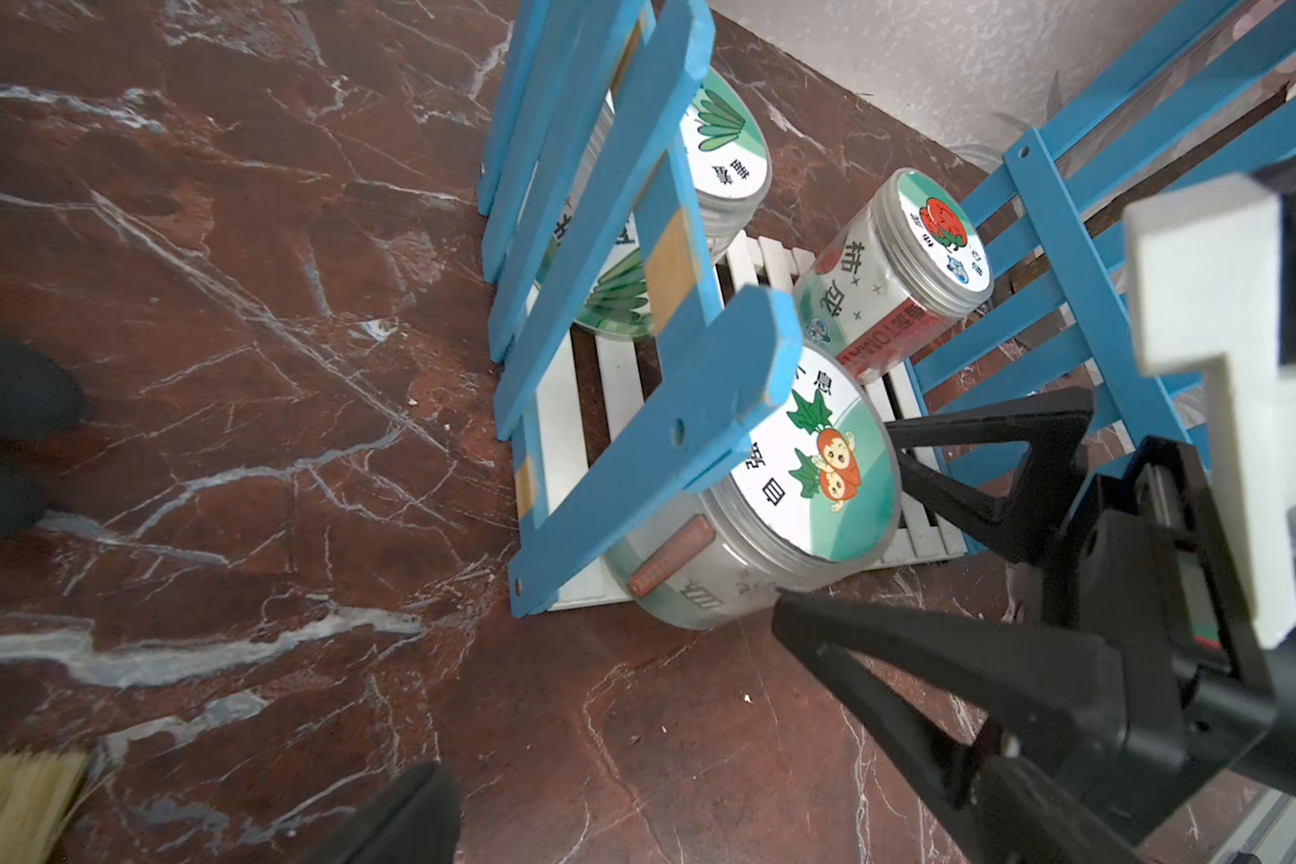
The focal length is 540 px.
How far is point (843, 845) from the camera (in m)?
0.251
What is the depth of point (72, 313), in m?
0.173
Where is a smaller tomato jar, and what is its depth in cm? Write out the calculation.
Pixel: (898, 277)
Edge pixels: (841, 233), (947, 329)
Apparent size = sqrt((947 - 841)**2 + (329 - 233)**2) = 143 px
Physical size ~ 7.9 cm
Depth = focal length * physical size / apparent size = 540 * 7.9 / 143 = 29.8 cm
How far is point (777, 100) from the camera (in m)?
0.484
